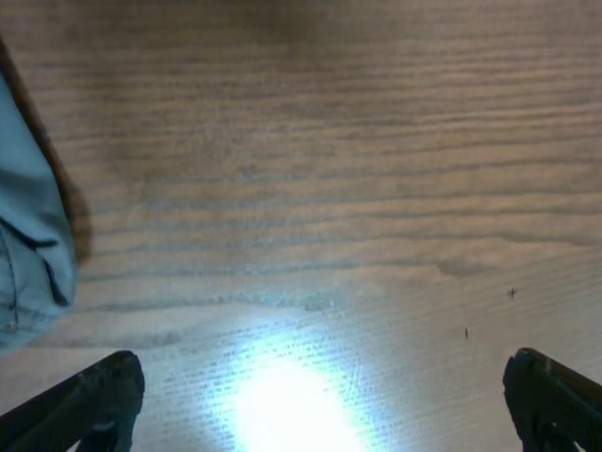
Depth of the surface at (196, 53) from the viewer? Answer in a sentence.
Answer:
It's 189 mm away.
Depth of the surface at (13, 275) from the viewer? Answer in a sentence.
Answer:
It's 159 mm away.
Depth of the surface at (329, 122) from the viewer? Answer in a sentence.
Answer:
It's 205 mm away.
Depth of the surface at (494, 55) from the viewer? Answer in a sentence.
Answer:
It's 217 mm away.
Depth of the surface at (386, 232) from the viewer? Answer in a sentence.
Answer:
It's 220 mm away.
